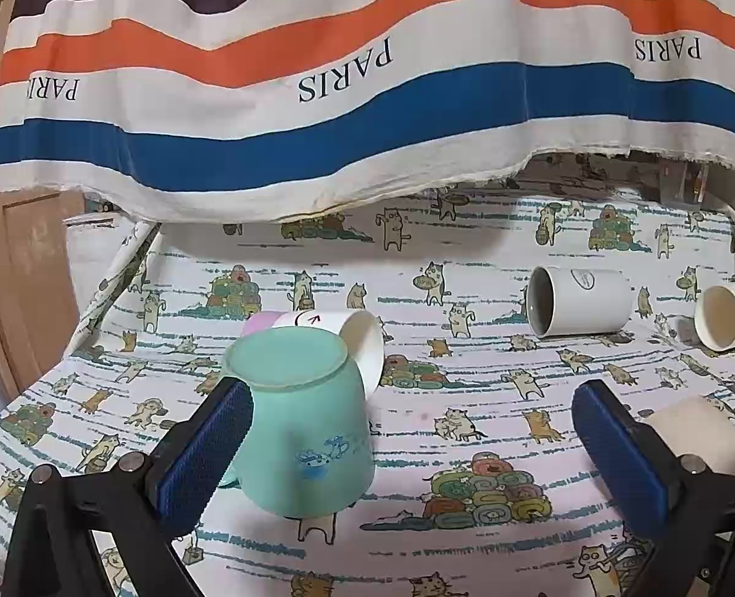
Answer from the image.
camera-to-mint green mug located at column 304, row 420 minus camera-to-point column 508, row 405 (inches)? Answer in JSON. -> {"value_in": -4.4}
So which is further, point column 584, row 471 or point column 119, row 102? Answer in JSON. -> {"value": "point column 119, row 102"}
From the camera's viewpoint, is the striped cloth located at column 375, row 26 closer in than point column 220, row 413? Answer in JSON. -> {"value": false}
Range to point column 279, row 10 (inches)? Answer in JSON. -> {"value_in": 13.4}
